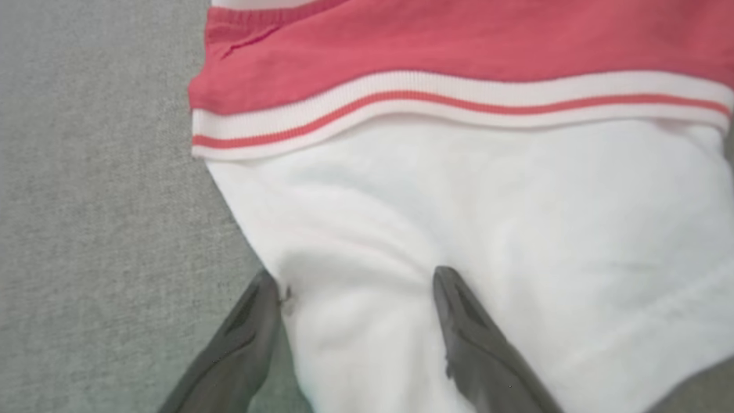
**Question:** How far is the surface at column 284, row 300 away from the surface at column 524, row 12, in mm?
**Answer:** Roughly 130 mm

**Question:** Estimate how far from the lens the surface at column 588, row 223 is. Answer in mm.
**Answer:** Roughly 98 mm

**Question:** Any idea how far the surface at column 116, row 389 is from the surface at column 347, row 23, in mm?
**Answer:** Roughly 136 mm

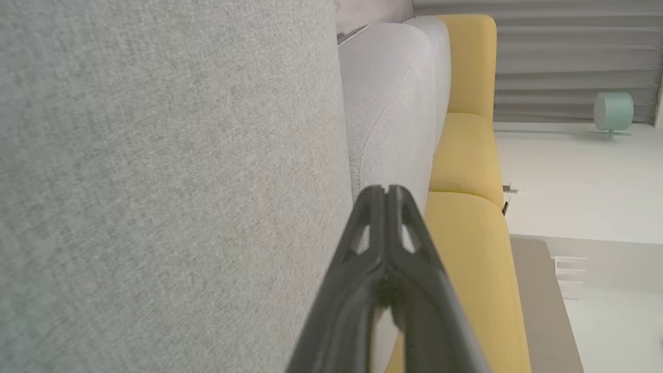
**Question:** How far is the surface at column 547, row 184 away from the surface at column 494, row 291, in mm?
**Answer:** Roughly 1525 mm

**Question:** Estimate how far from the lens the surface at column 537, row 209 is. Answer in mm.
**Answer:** Roughly 2154 mm

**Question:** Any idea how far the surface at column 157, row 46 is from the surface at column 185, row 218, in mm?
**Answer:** Roughly 62 mm

